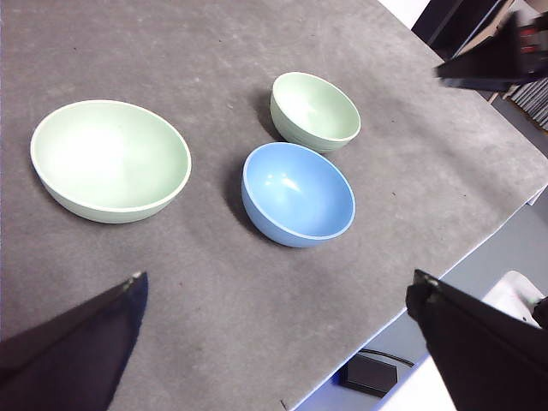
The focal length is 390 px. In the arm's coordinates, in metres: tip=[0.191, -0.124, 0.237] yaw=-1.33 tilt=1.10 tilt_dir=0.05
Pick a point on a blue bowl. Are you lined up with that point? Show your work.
Blue bowl: pixel (297, 197)
Spot straight below the gripper: below the picture
Gap right in the picture ≈ 0.106 m
Gap up in the picture ≈ 0.261 m
Picture right, in the arm's axes = (cos(yaw), sin(yaw)) = (cos(-1.33), sin(-1.33)) = (0.238, -0.971)
Picture up, in the arm's axes = (-sin(yaw), cos(yaw)) = (0.971, 0.238)
Move = gap right × picture right + gap up × picture up = 0.106 × (0.238, -0.971) + 0.261 × (0.971, 0.238) = (0.279, -0.041) m
Target = tip + move = (0.191, -0.124) + (0.279, -0.041) = (0.470, -0.165) m
Length of the move = √(0.279² + (-0.041)²) = 0.282 m
Lined up (within 0.02 m)? 0.282 ≥ 0.02, so no
